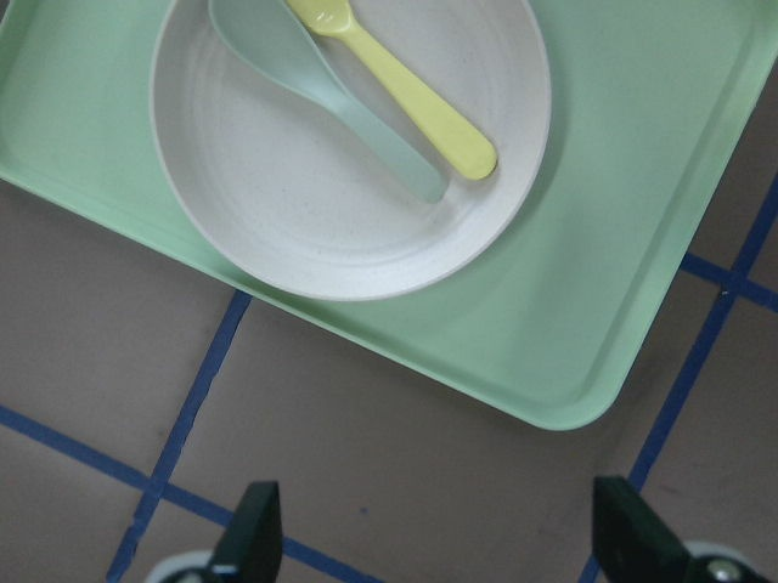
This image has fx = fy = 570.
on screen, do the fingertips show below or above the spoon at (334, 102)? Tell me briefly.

In the picture, the fingertips are below the spoon at (334, 102).

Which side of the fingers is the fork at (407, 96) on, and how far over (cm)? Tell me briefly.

Probably 0.5 cm left.

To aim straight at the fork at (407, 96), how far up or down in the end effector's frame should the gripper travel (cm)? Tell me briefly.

14.7 cm up in the tool frame.

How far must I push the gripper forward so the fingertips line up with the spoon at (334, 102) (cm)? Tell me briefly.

Roughly 16.0 cm ahead of the tips.

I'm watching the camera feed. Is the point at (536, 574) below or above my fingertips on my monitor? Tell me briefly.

The point at (536, 574) appears below the fingertips in the photo.

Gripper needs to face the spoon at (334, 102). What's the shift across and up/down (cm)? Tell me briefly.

Translate 4.4 cm left and 14.5 cm up.

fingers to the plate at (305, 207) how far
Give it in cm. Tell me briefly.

Roughly 18.8 cm.

